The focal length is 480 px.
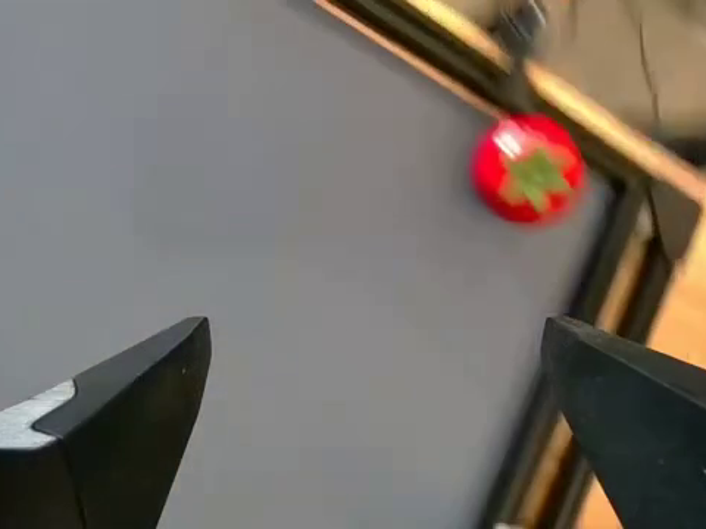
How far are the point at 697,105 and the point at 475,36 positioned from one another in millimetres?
1610

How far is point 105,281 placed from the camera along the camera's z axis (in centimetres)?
28.7

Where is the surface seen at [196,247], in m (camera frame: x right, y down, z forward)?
(-0.101, -0.011, 0.304)

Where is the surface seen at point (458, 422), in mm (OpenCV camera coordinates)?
(83, 126, 378)

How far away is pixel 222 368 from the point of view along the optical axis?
0.32 metres

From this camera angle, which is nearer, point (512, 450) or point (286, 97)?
point (286, 97)

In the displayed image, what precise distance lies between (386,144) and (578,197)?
0.590ft

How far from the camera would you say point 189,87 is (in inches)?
11.62

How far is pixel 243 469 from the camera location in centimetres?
32.4

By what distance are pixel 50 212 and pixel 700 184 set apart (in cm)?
52.4

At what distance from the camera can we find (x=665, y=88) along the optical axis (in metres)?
1.49

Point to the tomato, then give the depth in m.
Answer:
(528, 171), 0.310 m

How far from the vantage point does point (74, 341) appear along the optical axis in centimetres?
28.4

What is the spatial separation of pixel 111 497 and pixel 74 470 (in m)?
0.01

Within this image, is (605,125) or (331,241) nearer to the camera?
(331,241)

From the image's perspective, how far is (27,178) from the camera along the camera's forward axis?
270 mm

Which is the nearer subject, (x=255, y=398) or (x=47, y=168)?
(x=47, y=168)

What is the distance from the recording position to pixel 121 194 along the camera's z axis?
287 millimetres
